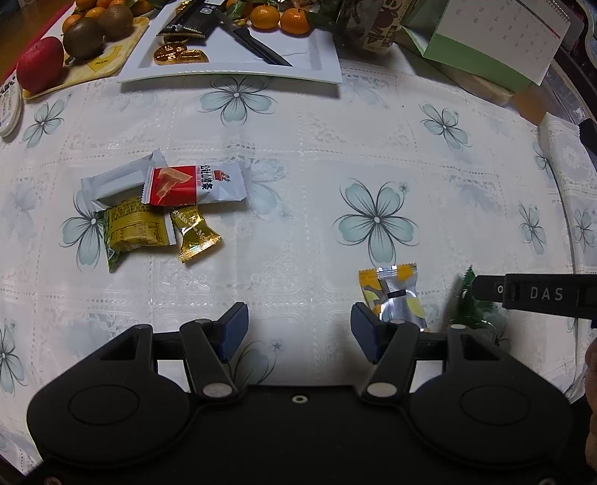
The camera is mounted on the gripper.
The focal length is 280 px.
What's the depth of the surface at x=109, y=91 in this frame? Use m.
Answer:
0.226 m.
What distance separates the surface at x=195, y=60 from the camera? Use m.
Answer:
0.239 m.
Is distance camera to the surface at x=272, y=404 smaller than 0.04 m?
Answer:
No.
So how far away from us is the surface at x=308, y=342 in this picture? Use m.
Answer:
0.195 m.
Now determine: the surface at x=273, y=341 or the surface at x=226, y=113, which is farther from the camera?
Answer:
The surface at x=226, y=113.
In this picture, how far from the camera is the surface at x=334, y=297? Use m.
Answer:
0.209 m.
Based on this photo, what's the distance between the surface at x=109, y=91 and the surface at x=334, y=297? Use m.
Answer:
0.321 m.
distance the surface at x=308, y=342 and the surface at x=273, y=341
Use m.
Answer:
0.026 m.
